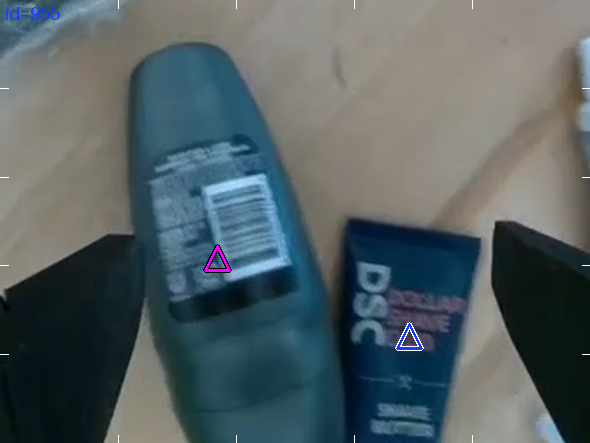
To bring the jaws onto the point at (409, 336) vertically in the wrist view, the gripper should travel 6cm down.
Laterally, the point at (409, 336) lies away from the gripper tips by 3cm to the right.
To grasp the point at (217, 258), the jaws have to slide left.
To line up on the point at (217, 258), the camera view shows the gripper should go down.
